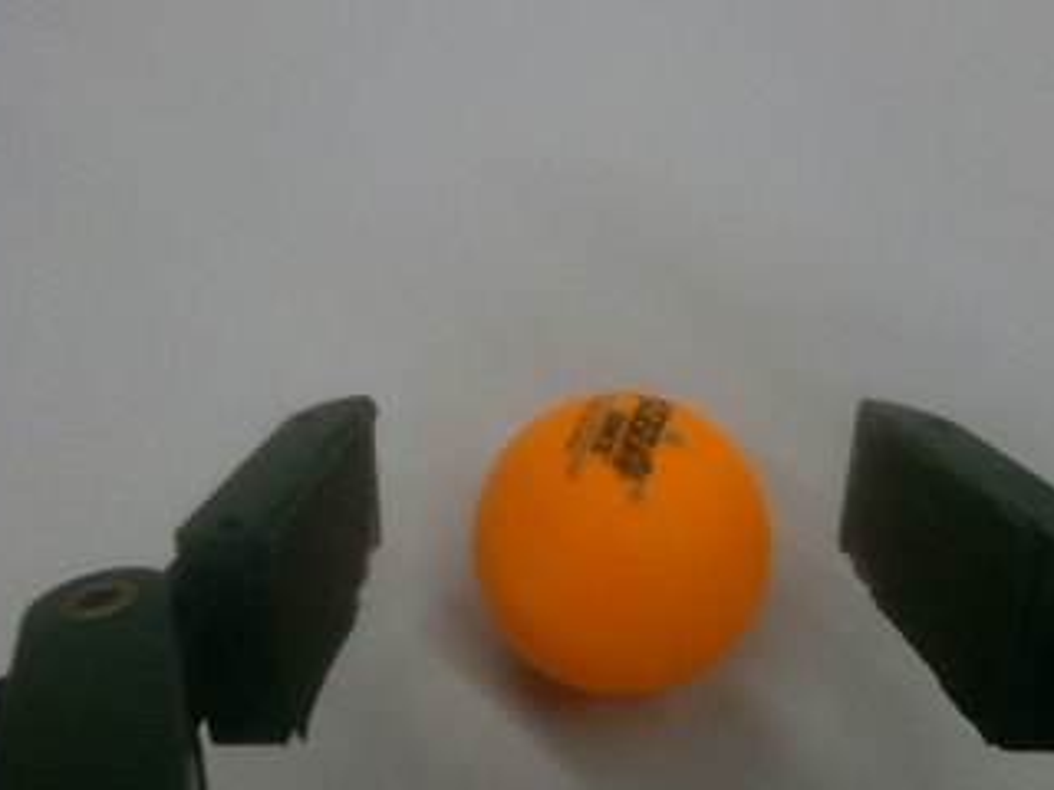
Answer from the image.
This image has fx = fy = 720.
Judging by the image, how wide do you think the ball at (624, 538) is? It measures about 3.8cm.
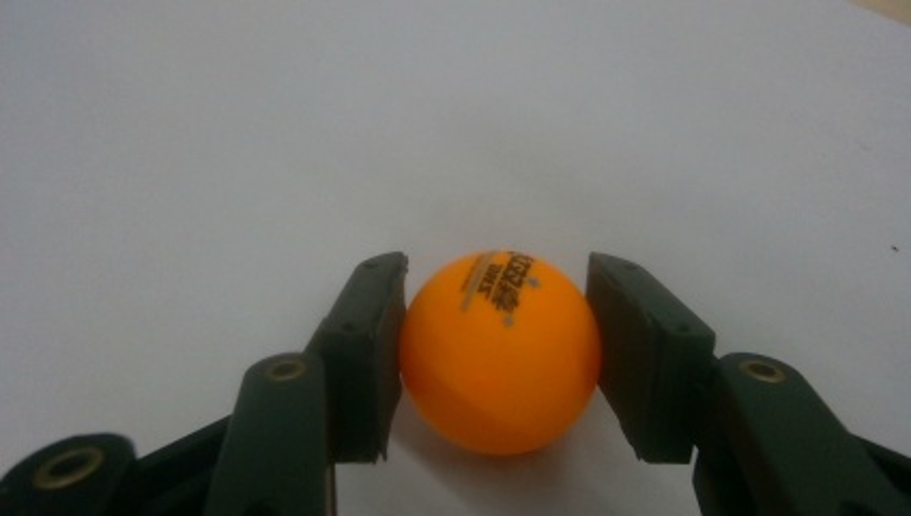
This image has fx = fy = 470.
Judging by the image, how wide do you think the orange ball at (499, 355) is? It measures about 3.3cm.
